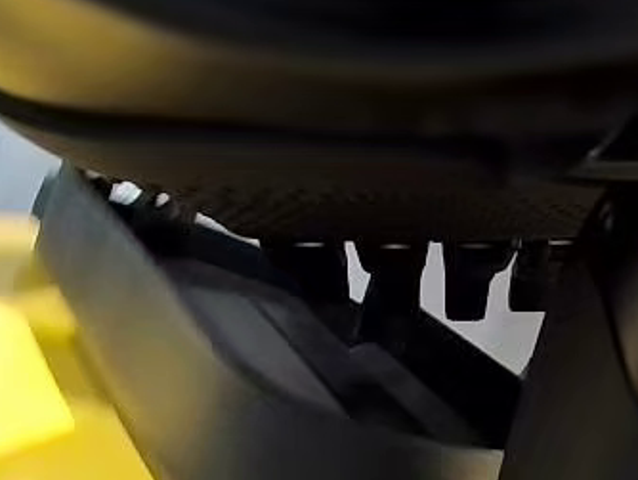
In the comparison between the spot at (x=85, y=379) and the spot at (x=293, y=173), the closer to the camera is the spot at (x=293, y=173).
Along the camera's viewing axis, the spot at (x=556, y=232) is 8 cm out.
The depth at the spot at (x=518, y=176) is 6 cm.
The distance from the camera to the spot at (x=543, y=226) is 8 cm.
The spot at (x=352, y=46) sits 5 cm from the camera.
